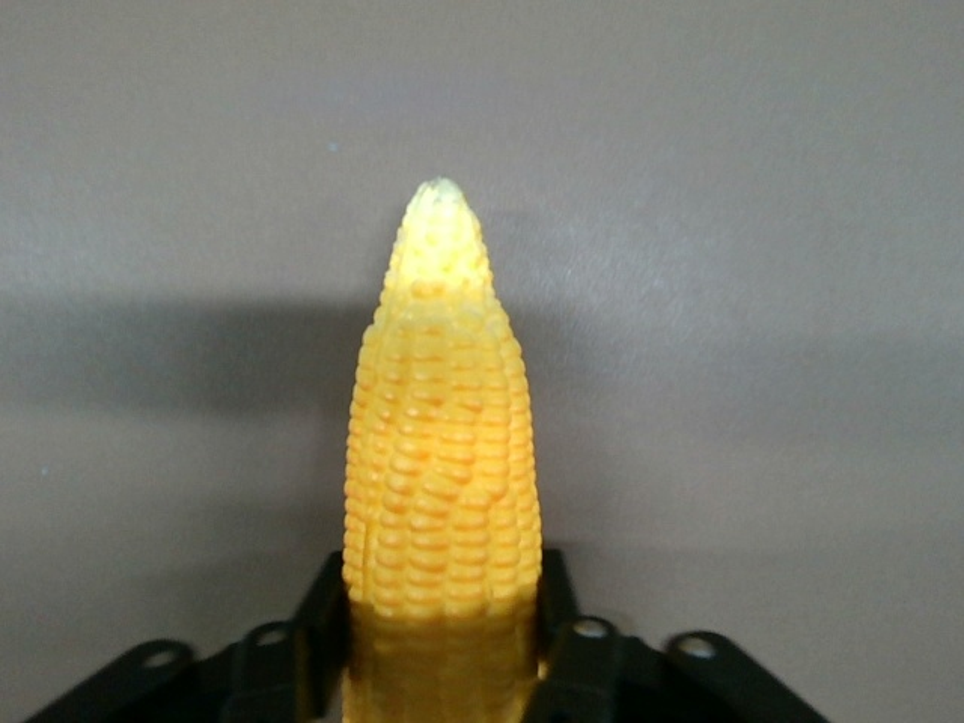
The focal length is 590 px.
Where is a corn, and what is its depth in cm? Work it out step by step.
Location: (443, 527)
Edge pixels: (348, 451), (532, 451)
Apparent span = 532 - 348 = 184 px
Physical span ≈ 4.2 cm
Distance = focal length · physical span / apparent span = 590 · 4.2 / 184 = 13.5 cm
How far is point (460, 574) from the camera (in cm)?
12.7
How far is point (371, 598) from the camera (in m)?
0.128
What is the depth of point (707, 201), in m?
0.153
